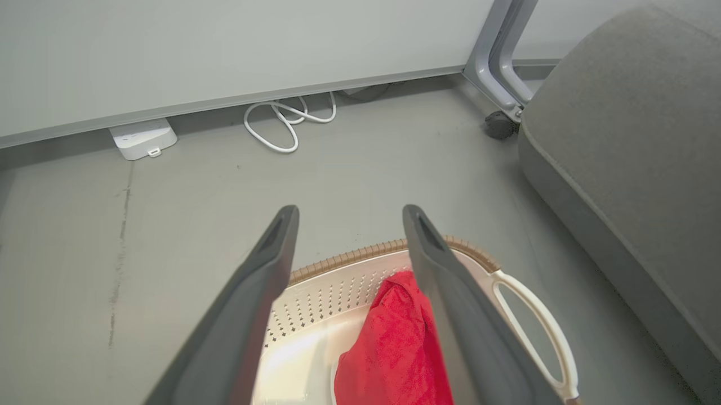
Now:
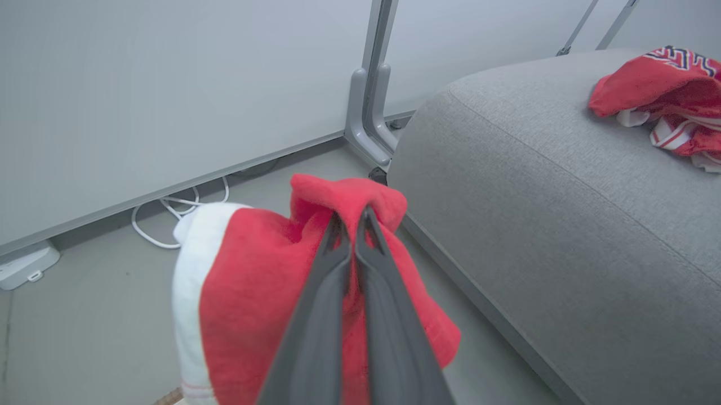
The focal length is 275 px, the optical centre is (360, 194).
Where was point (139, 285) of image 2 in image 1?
[249, 179]
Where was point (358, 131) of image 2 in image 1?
[482, 68]
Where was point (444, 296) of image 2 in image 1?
[562, 262]
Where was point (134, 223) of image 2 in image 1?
[246, 122]
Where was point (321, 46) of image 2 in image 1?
out of view
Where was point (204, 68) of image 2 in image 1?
out of view
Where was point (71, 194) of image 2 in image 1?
[202, 73]
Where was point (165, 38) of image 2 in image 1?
out of view
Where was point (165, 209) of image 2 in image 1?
[276, 115]
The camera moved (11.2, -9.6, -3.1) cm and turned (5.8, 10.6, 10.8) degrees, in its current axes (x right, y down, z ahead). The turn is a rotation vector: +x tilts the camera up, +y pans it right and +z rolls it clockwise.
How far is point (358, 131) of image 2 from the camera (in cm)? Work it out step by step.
Match in image 1: (482, 68)
Lens distortion: small
With the camera's turn undone = (482, 68) rotated by (-5.8, -10.6, -10.8) degrees = (401, 92)
Shift in x = 401 - 358 = 43 px
Pixels from centre = 401 - 360 = 41 px
Depth = (focal length * move right - pixels from centre * move ahead) / shift = (275 * 11.2 - 41 * (-3.1)) / 43 = (3080 - (-127.1)) / 43 = 3207.1 / 43 = 74.6 cm
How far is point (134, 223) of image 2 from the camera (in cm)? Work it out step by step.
Match in image 1: (246, 122)
Lens distortion: small
With the camera's turn undone = (246, 122) rotated by (-5.8, -10.6, -10.8) degrees = (173, 174)
Shift in y = 174 - 223 = -49 px
Pixels from centre = 174 - 194 = -20 px
Depth = (focal length * move down - pixels from centre * move ahead) / shift = (275 * (-9.6) - (-20) * (-3.1)) / (-49) = (-2640 - 62) / (-49) = -2702 / (-49) = 55.1 cm
